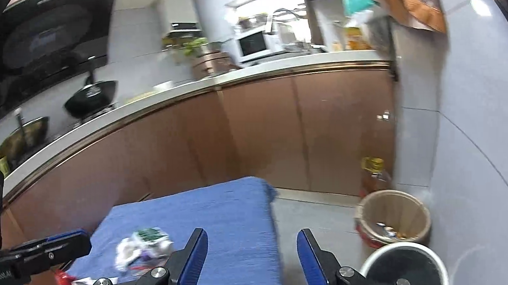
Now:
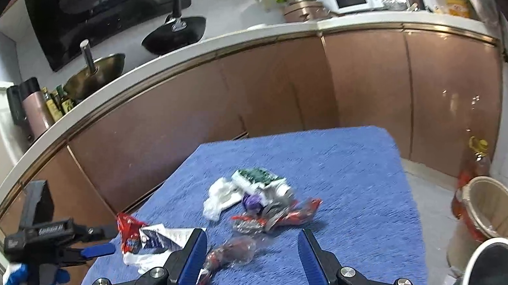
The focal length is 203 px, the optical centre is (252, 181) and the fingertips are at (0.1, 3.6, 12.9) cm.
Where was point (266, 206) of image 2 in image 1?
[154, 257]
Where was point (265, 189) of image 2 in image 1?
[152, 245]
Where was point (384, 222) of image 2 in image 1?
[239, 261]
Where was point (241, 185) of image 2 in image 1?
[138, 243]
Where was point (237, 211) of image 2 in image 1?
[138, 263]
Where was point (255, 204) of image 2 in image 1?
[145, 257]
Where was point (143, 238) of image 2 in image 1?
out of view
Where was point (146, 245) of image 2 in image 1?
out of view
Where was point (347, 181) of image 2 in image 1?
[217, 231]
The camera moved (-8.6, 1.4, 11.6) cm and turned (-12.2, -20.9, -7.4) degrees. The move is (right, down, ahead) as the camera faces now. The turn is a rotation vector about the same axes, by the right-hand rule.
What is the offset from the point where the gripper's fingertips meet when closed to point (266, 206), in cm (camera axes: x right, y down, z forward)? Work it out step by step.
Same point in image 1: (154, 257)
Lens distortion: too large to triangulate
Depth ≈ 30.5 cm
Right of the camera = (x − centre x) × depth ÷ focal length = (266 − 252) × 30.5 ÷ 203 = 2.1 cm
Down from the camera = (y − centre y) × depth ÷ focal length = (206 − 181) × 30.5 ÷ 203 = 3.8 cm
From the fingertips = (right, down, depth) − fingertips = (2.1, 3.8, 30.5) − (0.1, 3.6, 12.9) = (2.0, 0.2, 17.6) cm
Between the fingers? no
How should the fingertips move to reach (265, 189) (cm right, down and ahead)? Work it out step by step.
Same point in image 1: (152, 245)
Lens distortion: too large to triangulate
Depth ≈ 30.5 cm
Right of the camera = (x − centre x) × depth ÷ focal length = (265 − 252) × 30.5 ÷ 203 = 2.0 cm
Down from the camera = (y − centre y) × depth ÷ focal length = (189 − 181) × 30.5 ÷ 203 = 1.2 cm
From the fingertips = (right, down, depth) − fingertips = (2.0, 1.2, 30.5) − (0.1, 3.6, 12.9) = (1.9, -2.4, 17.6) cm
Between the fingers? no
